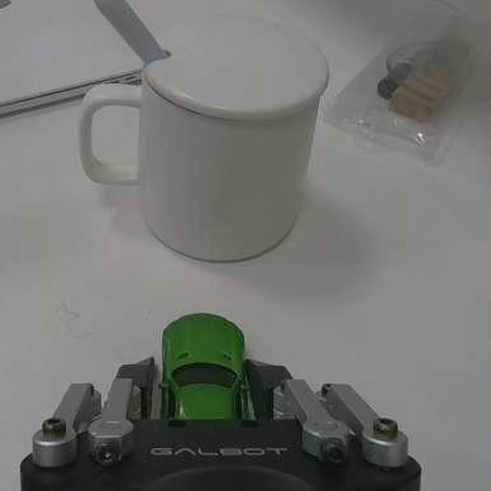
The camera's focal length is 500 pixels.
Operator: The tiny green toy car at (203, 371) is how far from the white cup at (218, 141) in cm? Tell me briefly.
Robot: The distance is about 9.7 cm.
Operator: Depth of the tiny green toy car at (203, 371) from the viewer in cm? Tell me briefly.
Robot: Close to 20.3 cm.
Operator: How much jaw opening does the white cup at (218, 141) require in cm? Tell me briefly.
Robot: Best guess: 11.2 cm.
